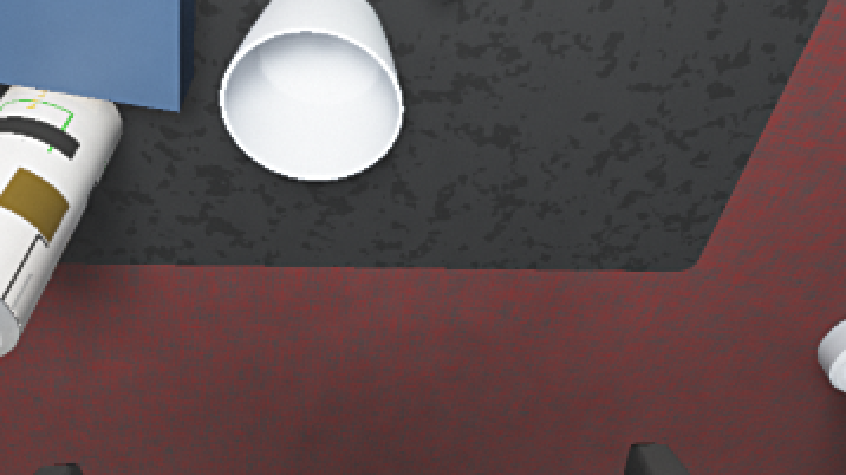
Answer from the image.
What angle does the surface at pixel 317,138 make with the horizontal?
approximately 83 deg
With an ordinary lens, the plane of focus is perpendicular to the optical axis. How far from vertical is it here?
approximately 45 deg
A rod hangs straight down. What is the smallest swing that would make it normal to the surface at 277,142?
approximately 84 deg
